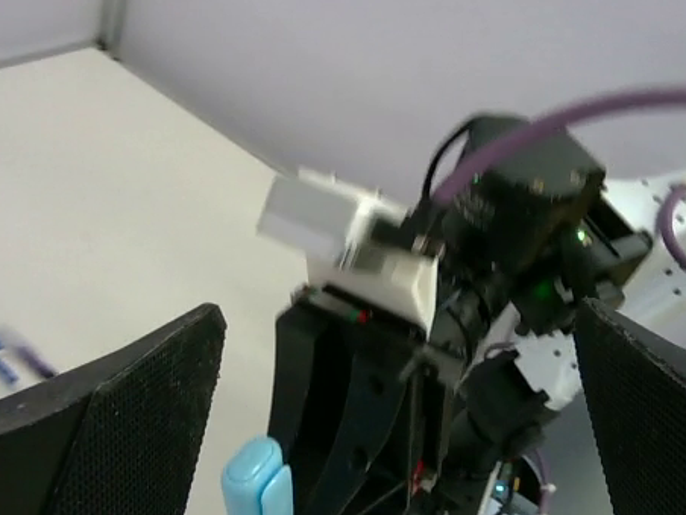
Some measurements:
[request] What's the range from the camera to the spot at pixel column 656, row 14? A rough figure will do.
[reply] about 62 cm
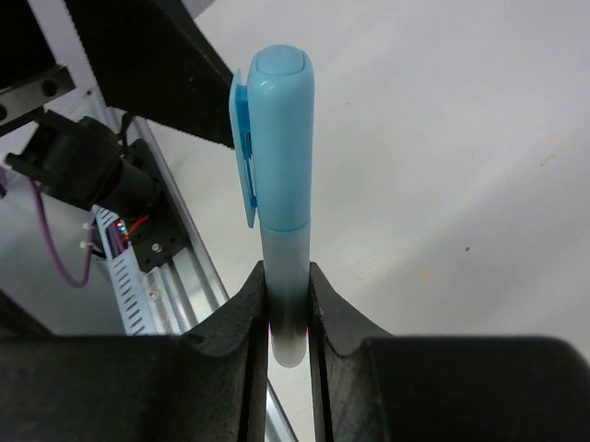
[request] What's the range from the camera to the spot at pixel column 110, row 19? A rough figure will do.
[reply] about 11 cm
